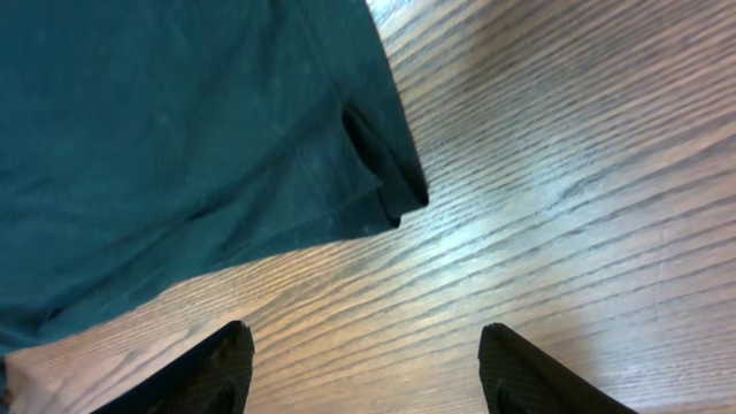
gripper aim correction toward the dark fabric at (208, 153): left by 67 millimetres, up by 25 millimetres
remaining gripper advance to the dark fabric at (208, 153): 81 millimetres
